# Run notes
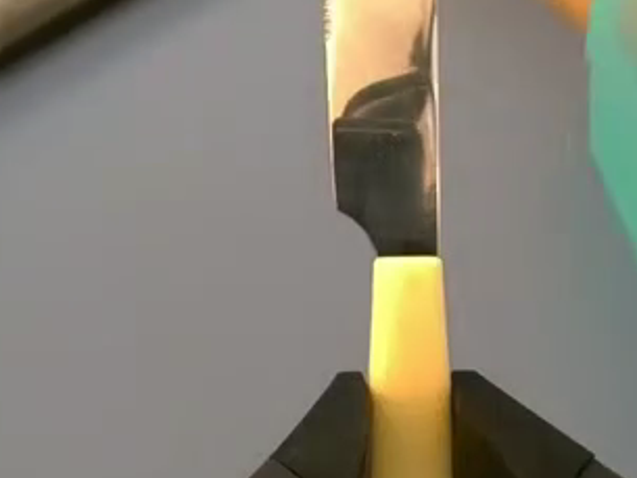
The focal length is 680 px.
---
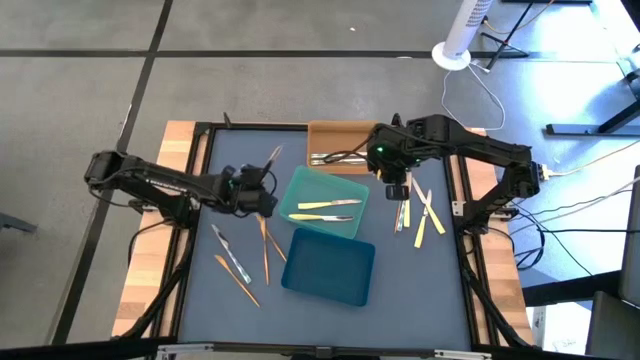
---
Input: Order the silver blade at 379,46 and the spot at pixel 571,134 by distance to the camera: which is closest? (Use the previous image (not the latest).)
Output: silver blade at 379,46
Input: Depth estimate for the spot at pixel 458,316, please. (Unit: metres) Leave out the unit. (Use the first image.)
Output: 0.230
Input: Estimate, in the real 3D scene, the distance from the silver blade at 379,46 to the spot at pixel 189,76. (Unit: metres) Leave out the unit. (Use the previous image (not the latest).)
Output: 0.224
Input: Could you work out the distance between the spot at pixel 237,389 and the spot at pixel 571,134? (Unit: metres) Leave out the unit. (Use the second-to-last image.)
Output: 0.154
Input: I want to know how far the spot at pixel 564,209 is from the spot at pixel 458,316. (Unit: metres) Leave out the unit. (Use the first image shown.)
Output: 0.055
